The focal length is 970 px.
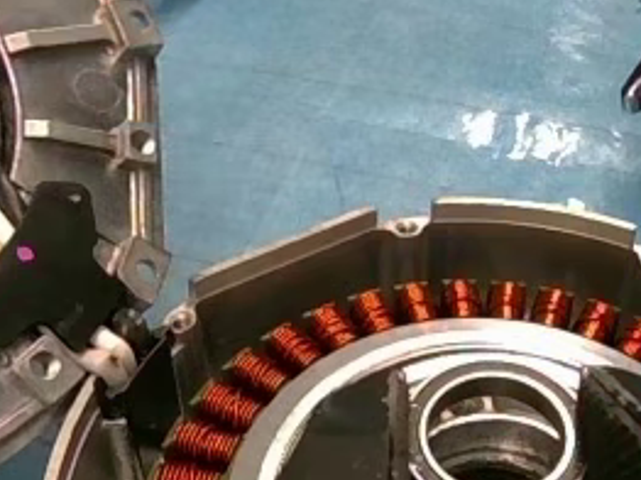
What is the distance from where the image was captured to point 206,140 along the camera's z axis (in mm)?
192

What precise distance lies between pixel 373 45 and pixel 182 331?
0.126 metres

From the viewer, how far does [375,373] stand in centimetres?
10.2

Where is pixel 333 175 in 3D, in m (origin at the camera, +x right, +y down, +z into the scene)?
(0.003, -0.012, 0.185)

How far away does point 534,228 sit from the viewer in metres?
0.123

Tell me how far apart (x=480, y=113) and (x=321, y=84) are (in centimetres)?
3.4

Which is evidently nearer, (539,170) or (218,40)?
(539,170)

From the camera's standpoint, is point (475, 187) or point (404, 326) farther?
point (475, 187)

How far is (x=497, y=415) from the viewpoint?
0.341 feet

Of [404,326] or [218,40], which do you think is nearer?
[404,326]

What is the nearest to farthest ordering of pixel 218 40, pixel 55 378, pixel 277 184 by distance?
1. pixel 55 378
2. pixel 277 184
3. pixel 218 40

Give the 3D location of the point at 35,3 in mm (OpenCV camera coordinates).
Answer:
(-33, -27, 119)

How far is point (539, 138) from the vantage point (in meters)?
0.196

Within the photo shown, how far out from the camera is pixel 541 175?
0.187 metres

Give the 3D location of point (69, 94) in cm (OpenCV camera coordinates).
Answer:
(-2.9, -1.7, 11.8)

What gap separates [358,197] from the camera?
0.180m

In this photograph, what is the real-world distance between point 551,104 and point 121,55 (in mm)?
113

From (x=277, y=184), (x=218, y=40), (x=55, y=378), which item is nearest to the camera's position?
(x=55, y=378)

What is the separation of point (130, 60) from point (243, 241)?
5.2cm

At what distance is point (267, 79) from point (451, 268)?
9.6 cm

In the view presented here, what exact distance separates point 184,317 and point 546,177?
0.096m

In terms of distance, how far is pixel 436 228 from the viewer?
0.124 metres

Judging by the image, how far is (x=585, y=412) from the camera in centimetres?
9.6
